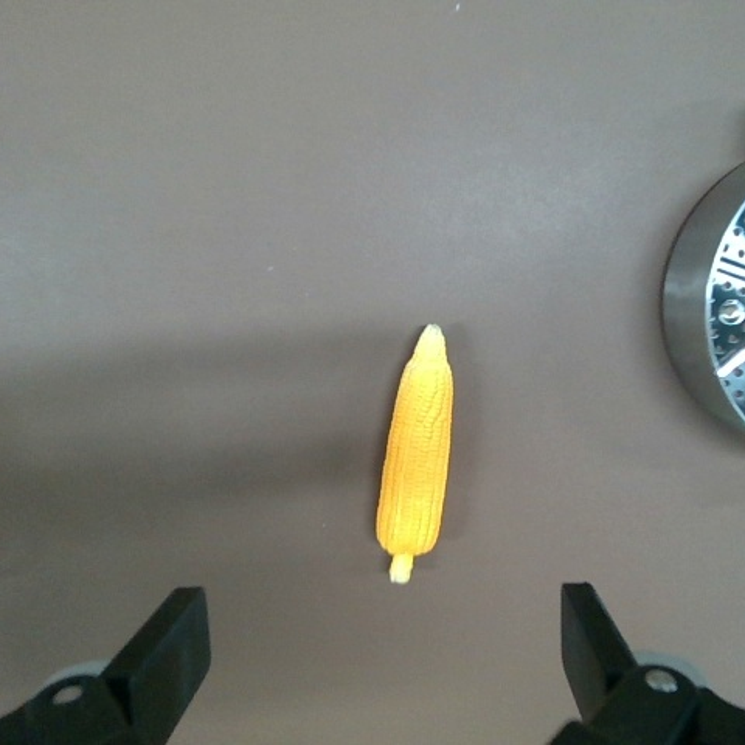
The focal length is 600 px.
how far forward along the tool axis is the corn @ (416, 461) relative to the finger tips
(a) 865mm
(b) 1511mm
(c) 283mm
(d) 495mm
(c) 283mm
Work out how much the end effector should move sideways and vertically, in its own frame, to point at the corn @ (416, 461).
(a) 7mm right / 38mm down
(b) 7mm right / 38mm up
(a) 7mm right / 38mm down
